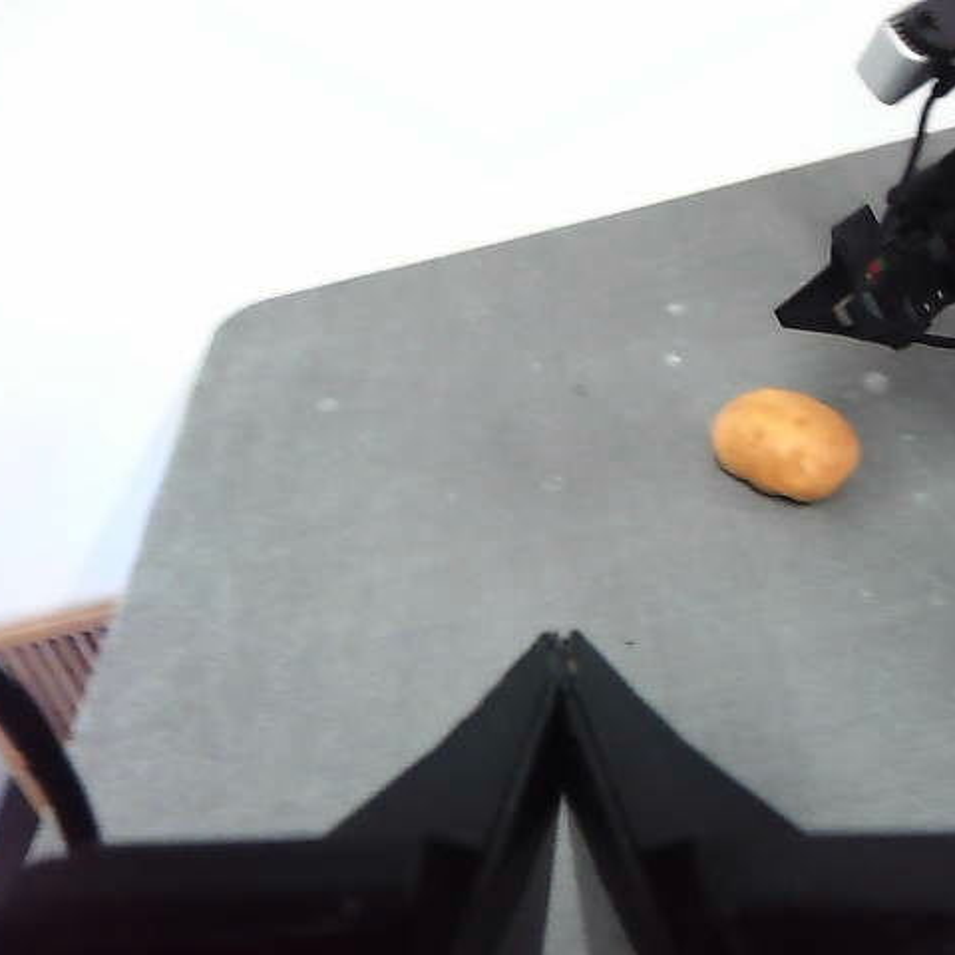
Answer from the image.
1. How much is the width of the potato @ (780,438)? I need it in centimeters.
8.7cm.
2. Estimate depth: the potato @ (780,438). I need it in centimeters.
52.9cm.
